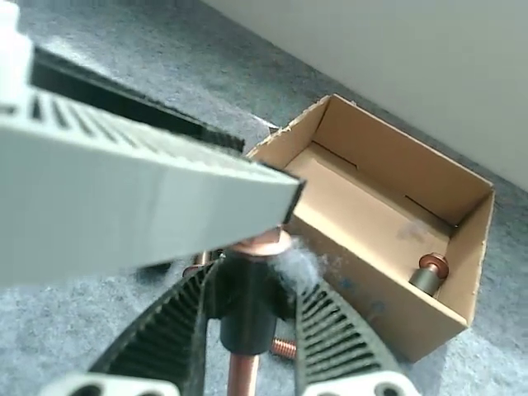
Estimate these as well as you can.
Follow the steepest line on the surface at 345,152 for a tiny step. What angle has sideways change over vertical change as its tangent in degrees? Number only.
2
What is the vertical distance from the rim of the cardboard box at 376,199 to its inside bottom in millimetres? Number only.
50
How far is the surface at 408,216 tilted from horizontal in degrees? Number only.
1
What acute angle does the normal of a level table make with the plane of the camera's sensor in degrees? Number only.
43
